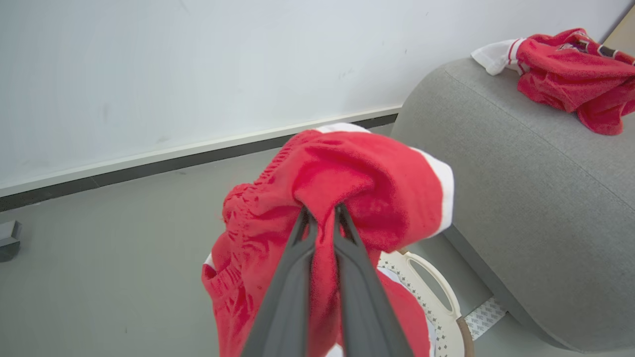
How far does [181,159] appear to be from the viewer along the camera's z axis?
0.645 meters

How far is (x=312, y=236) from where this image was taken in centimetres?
8.3

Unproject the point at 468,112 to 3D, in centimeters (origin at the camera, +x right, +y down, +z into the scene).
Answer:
(27.1, -13.9, 42.8)

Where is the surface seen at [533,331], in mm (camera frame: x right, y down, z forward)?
(410, 271, 437)

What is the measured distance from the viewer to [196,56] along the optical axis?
48.8 centimetres

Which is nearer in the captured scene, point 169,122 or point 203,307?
point 203,307

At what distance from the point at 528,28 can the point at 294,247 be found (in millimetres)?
1243

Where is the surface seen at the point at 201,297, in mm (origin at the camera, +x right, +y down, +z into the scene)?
(-227, 212, 464)

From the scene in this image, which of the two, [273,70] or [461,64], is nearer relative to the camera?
[461,64]

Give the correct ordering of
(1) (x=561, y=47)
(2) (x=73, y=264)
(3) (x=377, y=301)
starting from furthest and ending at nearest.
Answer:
(2) (x=73, y=264)
(1) (x=561, y=47)
(3) (x=377, y=301)

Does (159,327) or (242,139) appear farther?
(242,139)

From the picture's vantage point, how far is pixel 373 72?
2.322 feet

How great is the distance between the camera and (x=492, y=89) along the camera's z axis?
0.415m

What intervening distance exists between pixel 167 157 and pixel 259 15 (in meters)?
0.402

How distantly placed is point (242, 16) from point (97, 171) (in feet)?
1.606

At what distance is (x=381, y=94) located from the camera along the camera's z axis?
0.787 m

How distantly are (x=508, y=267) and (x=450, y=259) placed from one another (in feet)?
0.520

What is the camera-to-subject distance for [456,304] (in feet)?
1.156

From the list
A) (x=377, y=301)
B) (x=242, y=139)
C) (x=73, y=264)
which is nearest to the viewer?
(x=377, y=301)

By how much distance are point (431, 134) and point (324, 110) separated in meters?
0.351

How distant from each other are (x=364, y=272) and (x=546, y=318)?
1.701 feet

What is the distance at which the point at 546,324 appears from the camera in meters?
0.387

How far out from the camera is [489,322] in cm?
49.2
